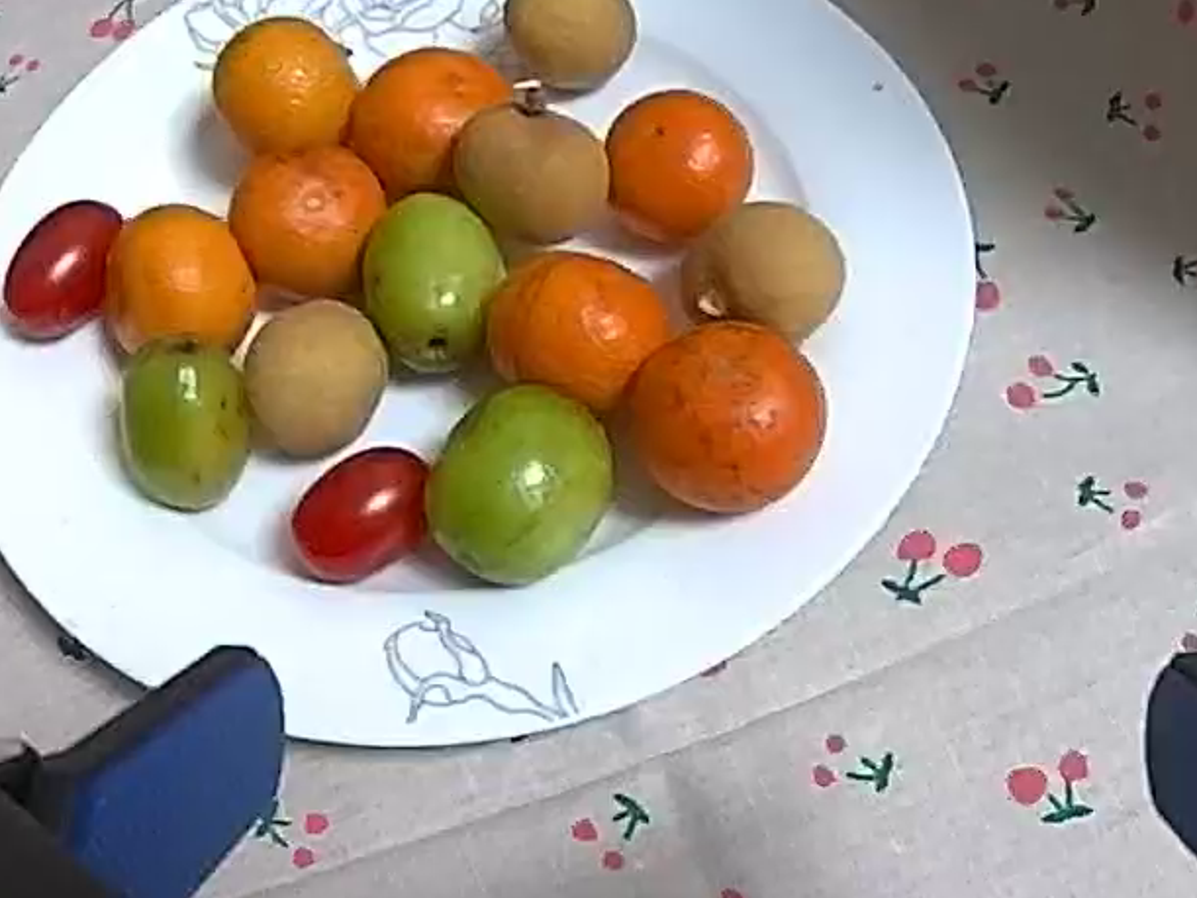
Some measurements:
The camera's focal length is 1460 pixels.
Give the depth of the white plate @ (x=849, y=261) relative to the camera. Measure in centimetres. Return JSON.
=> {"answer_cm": 28.4}
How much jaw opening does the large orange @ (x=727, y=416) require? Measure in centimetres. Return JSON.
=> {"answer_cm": 3.3}
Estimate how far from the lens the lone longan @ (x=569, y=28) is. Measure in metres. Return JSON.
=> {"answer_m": 0.303}
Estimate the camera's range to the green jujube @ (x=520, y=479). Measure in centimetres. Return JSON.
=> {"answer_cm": 23.6}
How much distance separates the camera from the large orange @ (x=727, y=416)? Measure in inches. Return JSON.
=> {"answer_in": 9.4}
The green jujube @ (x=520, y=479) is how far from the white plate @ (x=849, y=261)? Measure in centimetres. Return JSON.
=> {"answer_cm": 8.4}
